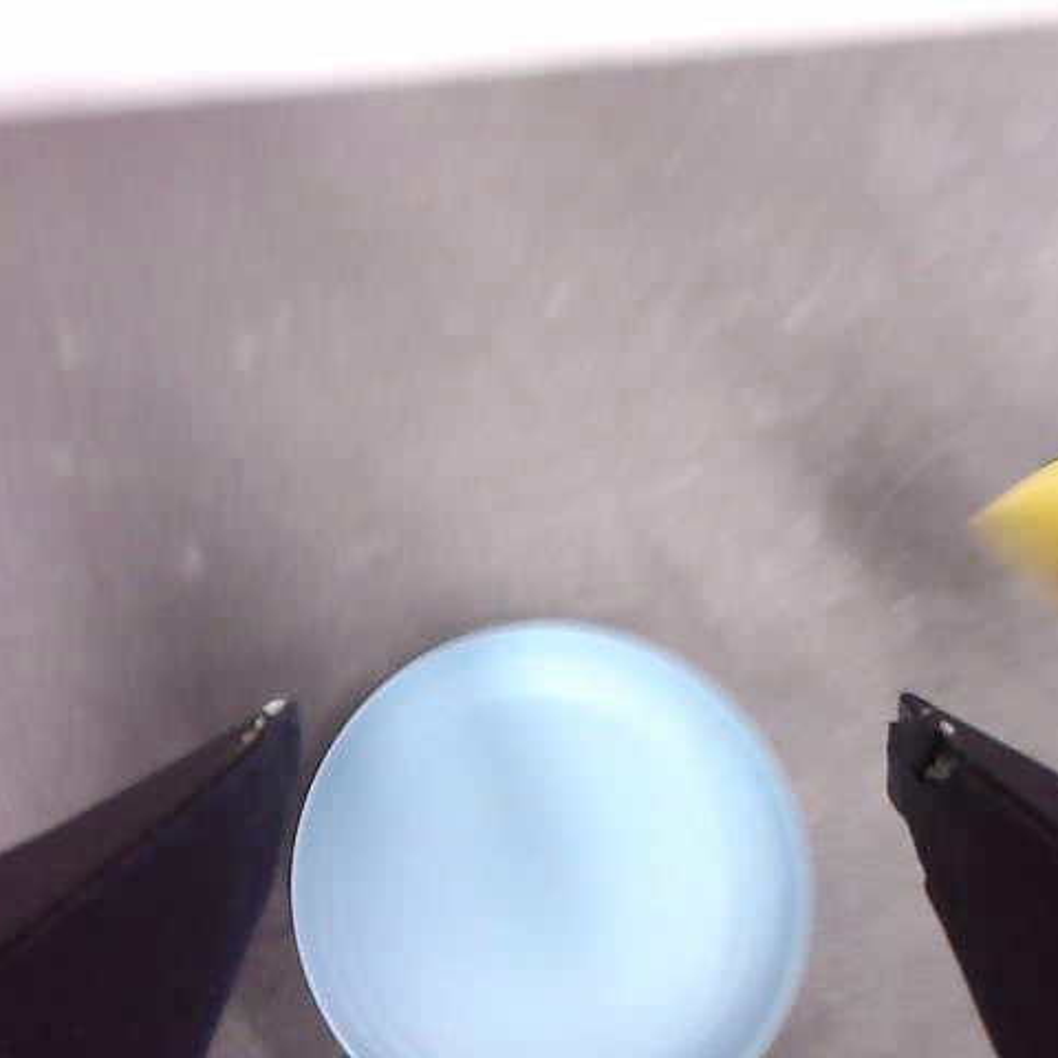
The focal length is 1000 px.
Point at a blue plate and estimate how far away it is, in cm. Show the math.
Position in the image: (552, 865)
Edge pixels: (296, 840), (801, 840)
Size in the image = 801 - 296 = 505 px
Real size ≈ 20.4 cm
Distance = focal length × real size / size in the image = 1000 × 20.4 / 505 = 40.4 cm
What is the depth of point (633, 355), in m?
0.608
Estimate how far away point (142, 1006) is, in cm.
9.3
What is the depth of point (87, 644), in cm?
43.3
